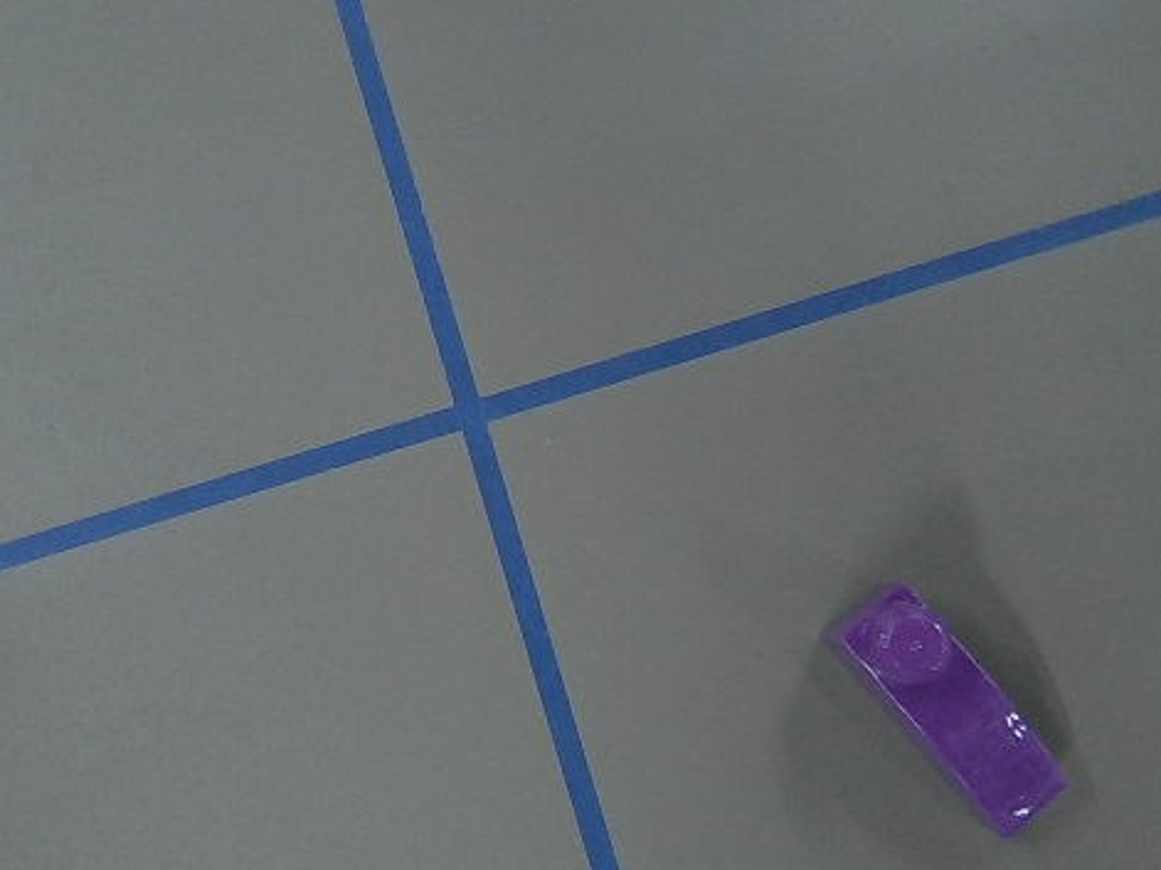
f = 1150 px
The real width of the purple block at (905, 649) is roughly 3 cm.
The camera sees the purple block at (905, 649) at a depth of 38 cm.
